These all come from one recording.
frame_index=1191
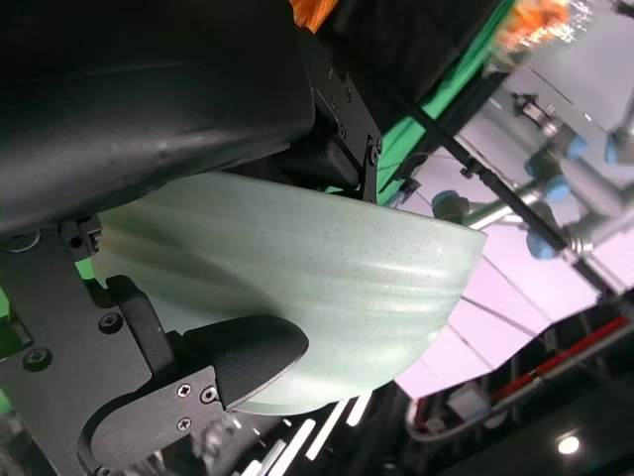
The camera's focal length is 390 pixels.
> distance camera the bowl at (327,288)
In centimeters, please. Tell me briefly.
The depth of the bowl at (327,288) is 10.7 cm.
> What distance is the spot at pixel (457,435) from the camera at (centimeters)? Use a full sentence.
In this image, the depth of the spot at pixel (457,435) is roughly 448.3 cm.
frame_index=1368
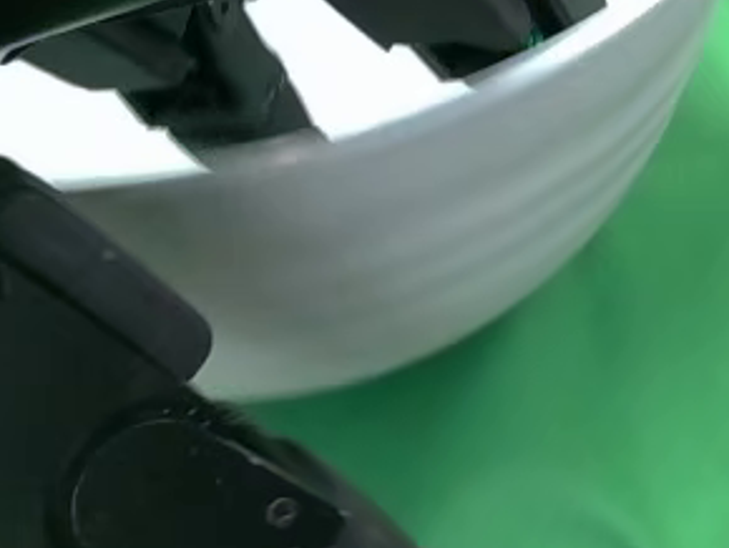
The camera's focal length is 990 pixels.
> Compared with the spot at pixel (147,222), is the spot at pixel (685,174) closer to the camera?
No
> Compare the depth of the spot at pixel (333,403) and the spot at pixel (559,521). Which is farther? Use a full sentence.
Between the spot at pixel (333,403) and the spot at pixel (559,521), the greater distance from the camera belongs to the spot at pixel (333,403).
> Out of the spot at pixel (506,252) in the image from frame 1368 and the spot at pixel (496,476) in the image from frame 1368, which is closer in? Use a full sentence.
Between the spot at pixel (506,252) in the image from frame 1368 and the spot at pixel (496,476) in the image from frame 1368, the lens is nearest to the spot at pixel (506,252) in the image from frame 1368.
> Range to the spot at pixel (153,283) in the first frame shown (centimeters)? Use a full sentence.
The spot at pixel (153,283) in the first frame shown is at a depth of 11.4 cm.
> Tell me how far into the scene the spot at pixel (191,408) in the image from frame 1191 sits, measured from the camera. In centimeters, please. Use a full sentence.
The camera sees the spot at pixel (191,408) in the image from frame 1191 at a depth of 7.7 cm.
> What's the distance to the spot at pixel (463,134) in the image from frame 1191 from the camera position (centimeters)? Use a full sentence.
The range from the camera to the spot at pixel (463,134) in the image from frame 1191 is 159.2 cm.
